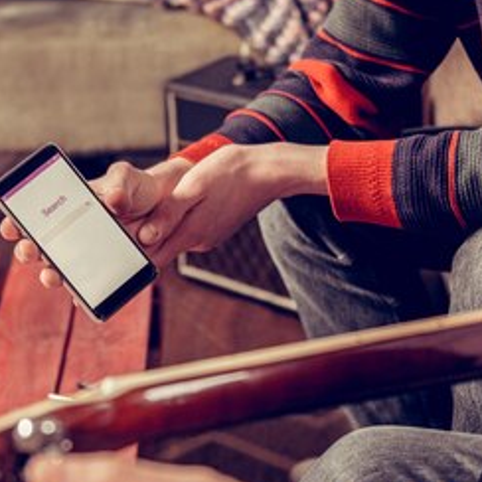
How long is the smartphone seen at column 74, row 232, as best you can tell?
Probably 0.5 feet.
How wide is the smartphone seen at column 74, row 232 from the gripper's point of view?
About 0.2 feet, judging by the image.
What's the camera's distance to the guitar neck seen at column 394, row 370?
Depth: 3.6 feet.
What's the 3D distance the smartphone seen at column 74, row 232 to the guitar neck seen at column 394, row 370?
roughly 1.4 feet
